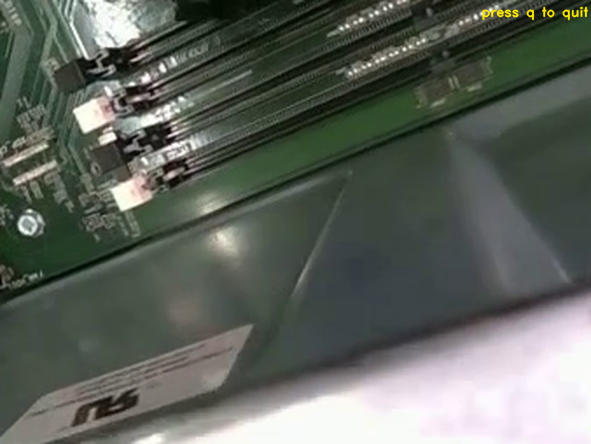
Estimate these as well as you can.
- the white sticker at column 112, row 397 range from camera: 7.5 centimeters.
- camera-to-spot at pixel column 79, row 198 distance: 19.1 centimeters.
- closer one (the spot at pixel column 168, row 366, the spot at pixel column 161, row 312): The spot at pixel column 168, row 366.
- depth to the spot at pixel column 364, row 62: 16.8 centimeters.
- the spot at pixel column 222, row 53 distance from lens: 17.3 centimeters.
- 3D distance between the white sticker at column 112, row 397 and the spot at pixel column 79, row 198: 12.5 centimeters.
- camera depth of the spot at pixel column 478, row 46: 16.4 centimeters.
